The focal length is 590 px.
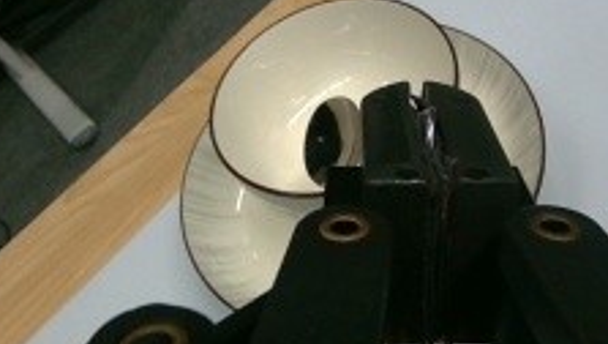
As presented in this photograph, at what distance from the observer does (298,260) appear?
0.070 metres

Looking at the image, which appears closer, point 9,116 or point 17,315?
point 17,315

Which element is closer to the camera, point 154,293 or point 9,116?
point 154,293

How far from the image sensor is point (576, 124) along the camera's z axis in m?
0.285

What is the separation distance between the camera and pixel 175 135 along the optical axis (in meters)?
0.413

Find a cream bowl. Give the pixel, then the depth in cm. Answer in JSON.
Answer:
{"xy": [309, 75], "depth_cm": 29.9}

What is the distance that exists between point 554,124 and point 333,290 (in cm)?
25.9

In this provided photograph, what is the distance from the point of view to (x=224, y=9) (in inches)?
60.80

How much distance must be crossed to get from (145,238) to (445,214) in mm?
287

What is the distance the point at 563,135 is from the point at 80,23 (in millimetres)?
1706

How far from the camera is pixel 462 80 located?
0.986ft

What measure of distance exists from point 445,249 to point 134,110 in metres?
1.431

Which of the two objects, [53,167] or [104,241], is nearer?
[104,241]

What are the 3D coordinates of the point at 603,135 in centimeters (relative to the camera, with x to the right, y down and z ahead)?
(14.7, -1.8, 27.7)

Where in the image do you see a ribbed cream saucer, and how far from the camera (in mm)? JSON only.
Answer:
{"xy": [224, 233], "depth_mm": 301}

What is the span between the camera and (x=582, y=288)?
0.063 metres

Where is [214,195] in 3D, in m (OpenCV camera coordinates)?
(-0.045, 0.011, 0.312)

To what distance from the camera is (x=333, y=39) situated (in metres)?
0.294

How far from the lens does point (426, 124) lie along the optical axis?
0.335 feet
